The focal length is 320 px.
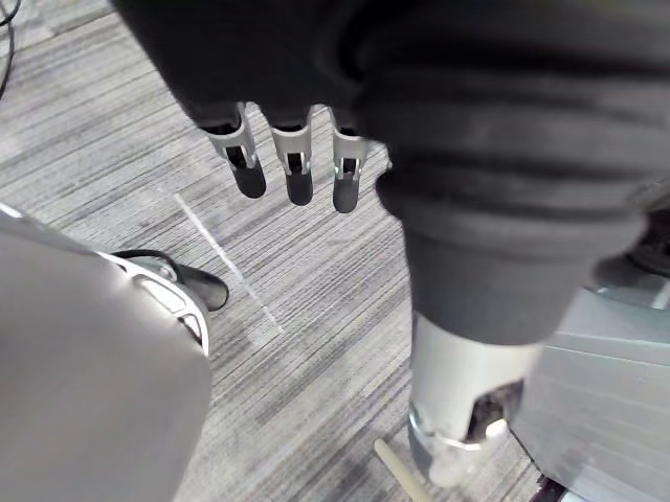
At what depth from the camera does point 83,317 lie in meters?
0.168

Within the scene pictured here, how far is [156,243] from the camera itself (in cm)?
52.3

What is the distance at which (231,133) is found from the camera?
118 millimetres

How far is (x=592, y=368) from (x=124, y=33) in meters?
0.877

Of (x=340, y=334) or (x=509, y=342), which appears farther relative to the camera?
(x=340, y=334)

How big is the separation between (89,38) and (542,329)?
0.737 m

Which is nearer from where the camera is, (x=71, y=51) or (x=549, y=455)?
(x=71, y=51)

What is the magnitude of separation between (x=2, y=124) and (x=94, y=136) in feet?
0.407

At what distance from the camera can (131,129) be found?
1.706ft

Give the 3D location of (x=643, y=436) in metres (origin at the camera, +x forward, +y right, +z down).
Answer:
(0.423, 0.416, 0.244)

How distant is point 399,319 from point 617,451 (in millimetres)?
405

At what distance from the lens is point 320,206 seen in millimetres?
613

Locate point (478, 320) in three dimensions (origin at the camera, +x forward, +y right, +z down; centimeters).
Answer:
(6.4, 2.8, 1.3)

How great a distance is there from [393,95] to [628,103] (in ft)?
0.119

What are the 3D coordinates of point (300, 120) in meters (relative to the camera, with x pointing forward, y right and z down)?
(0.123, -0.016, -0.054)

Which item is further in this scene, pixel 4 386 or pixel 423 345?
pixel 4 386

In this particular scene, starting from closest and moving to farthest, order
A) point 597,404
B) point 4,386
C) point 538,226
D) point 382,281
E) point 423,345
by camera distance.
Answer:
point 538,226
point 423,345
point 4,386
point 597,404
point 382,281

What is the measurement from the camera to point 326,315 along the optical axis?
600mm

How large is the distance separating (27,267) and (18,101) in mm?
537

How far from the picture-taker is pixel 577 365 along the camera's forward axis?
1.419 feet

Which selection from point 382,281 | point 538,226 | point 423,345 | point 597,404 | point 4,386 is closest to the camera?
point 538,226

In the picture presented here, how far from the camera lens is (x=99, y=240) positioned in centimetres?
49.9

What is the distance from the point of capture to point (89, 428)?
14.2cm
